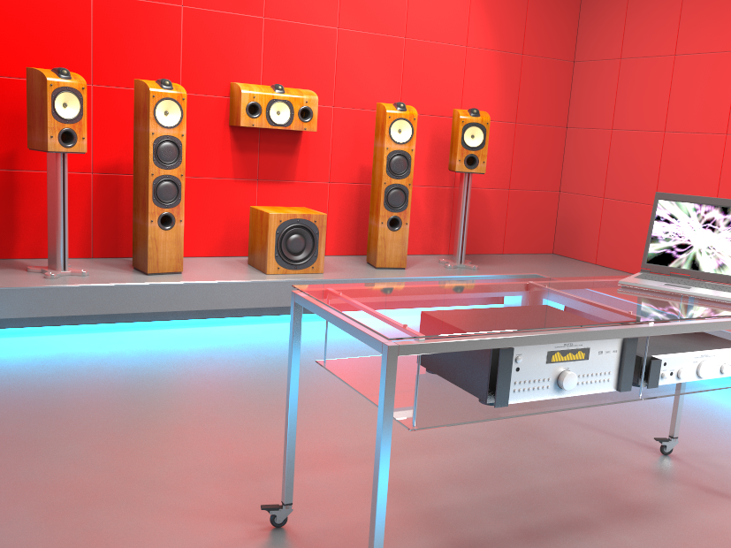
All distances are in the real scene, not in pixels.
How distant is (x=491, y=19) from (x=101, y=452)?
13.9ft

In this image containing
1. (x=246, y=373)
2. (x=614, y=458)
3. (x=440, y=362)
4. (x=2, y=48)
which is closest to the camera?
(x=440, y=362)

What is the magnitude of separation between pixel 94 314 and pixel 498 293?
2549 mm

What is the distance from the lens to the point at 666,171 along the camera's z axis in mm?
5222

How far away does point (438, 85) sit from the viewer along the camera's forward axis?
5.53 m

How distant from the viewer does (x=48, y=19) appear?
4.39m

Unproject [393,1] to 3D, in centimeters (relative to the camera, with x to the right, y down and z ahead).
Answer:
(19, -182, 526)

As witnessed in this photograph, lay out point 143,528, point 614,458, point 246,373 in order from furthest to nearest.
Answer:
point 246,373 > point 614,458 > point 143,528

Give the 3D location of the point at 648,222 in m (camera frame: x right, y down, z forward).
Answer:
(1.96, -0.36, 5.37)

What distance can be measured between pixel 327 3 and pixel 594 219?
98.3 inches

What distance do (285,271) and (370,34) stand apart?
177 centimetres

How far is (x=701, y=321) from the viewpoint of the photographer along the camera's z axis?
6.68 ft

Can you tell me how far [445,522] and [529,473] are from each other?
50 cm

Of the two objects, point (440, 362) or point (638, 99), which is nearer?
point (440, 362)

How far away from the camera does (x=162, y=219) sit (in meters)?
4.55

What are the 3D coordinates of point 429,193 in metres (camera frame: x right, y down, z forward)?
(0.46, -0.58, 5.66)

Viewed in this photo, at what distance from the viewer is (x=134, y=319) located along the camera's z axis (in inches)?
169

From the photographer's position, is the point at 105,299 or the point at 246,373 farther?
the point at 105,299

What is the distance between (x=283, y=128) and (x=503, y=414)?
3.38m

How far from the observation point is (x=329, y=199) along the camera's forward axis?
5323 mm

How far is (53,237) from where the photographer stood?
164 inches

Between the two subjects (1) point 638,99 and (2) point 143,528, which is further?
(1) point 638,99

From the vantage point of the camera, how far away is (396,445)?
283cm
